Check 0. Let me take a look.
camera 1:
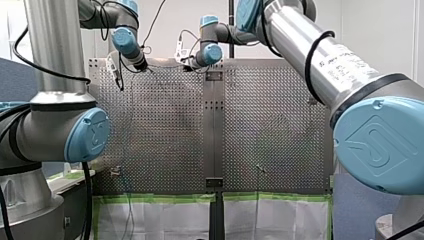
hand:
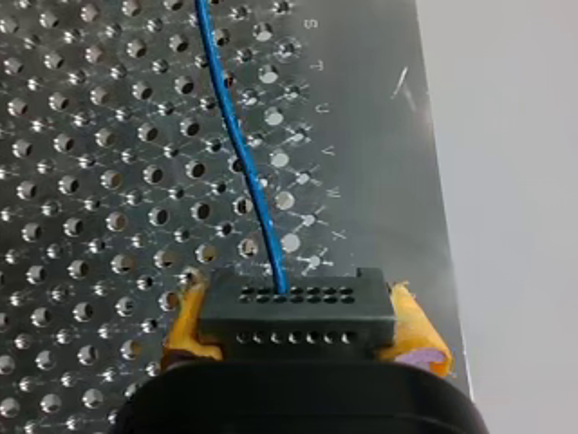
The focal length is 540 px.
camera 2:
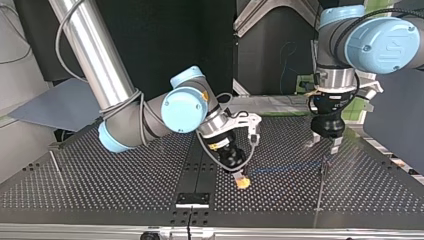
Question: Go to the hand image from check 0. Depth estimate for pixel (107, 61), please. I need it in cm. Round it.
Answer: Approx. 26 cm

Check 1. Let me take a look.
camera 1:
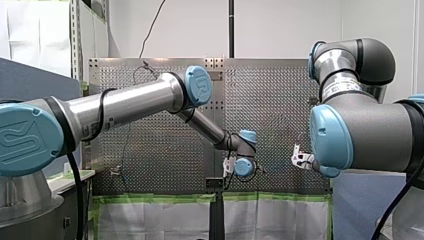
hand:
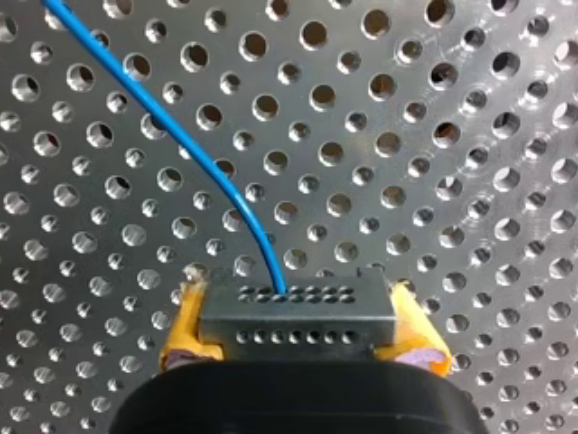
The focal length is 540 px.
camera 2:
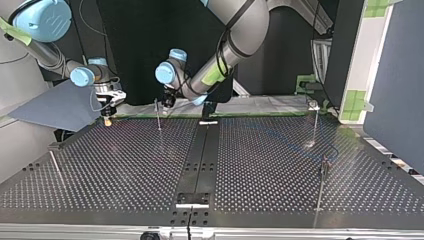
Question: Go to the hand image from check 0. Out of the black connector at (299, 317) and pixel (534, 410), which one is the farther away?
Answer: Pixel (534, 410)

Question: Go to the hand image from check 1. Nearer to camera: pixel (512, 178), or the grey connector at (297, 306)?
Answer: The grey connector at (297, 306)

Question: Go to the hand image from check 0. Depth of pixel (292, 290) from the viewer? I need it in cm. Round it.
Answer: Approx. 13 cm

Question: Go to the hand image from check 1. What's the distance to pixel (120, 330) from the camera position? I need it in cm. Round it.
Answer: Approx. 23 cm

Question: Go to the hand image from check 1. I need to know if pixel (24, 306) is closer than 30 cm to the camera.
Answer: Yes

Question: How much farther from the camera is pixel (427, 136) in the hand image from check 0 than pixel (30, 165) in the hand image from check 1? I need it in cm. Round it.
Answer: 6 cm

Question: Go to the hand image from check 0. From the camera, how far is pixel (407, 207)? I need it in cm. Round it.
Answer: Approx. 25 cm

